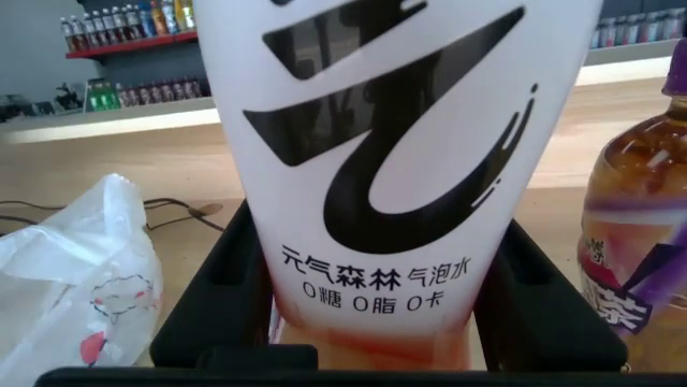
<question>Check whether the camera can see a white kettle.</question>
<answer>No</answer>
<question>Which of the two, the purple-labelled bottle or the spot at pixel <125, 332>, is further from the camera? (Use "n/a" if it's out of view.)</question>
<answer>The spot at pixel <125, 332></answer>
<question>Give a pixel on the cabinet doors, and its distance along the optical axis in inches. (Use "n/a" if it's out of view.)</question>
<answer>n/a</answer>
